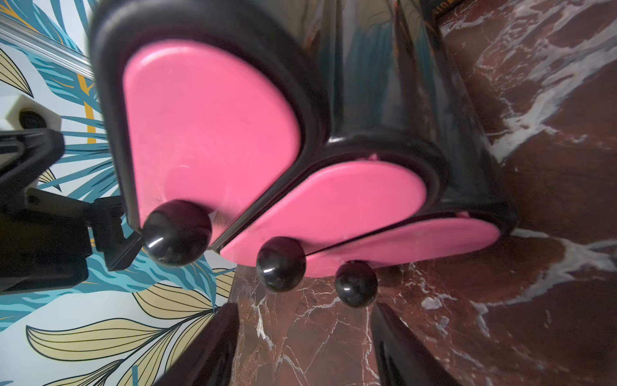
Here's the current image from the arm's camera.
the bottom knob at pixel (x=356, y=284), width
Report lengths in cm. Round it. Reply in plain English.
The bottom knob at pixel (x=356, y=284): about 3 cm.

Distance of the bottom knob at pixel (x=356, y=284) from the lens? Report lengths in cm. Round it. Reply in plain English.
15 cm.

